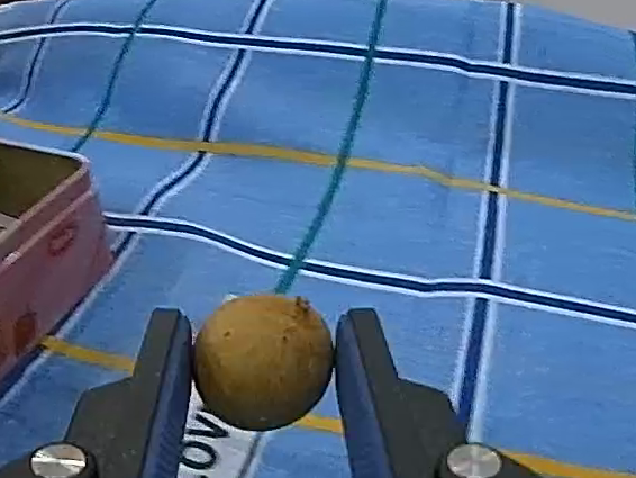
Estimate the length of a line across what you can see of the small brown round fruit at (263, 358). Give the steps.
Real size ≈ 2.4 cm
Endpoints: (263, 294), (263, 430)
Apparent size = 430 − 294 = 136 px
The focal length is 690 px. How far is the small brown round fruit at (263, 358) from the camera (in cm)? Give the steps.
Depth = focal length × real size ÷ apparent size = 690 × 2.4 ÷ 136 = 12.2 cm
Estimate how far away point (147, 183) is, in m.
0.349
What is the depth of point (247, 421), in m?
0.114
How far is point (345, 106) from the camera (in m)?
0.378
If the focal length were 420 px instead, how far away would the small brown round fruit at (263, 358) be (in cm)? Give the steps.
Depth = focal length × real size ÷ apparent size = 420 × 2.4 ÷ 136 = 7.4 cm
